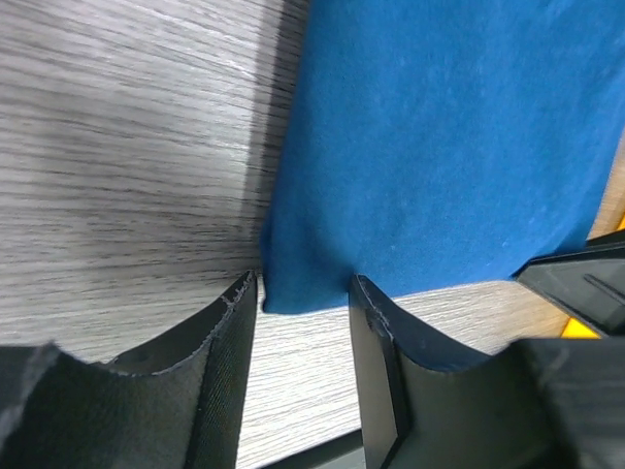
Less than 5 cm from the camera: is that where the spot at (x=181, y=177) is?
Nope
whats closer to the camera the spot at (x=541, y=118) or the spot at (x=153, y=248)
The spot at (x=153, y=248)
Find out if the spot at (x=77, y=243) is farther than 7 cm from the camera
Yep
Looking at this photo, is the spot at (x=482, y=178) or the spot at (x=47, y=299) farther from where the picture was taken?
The spot at (x=482, y=178)
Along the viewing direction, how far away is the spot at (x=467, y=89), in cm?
16.1 cm
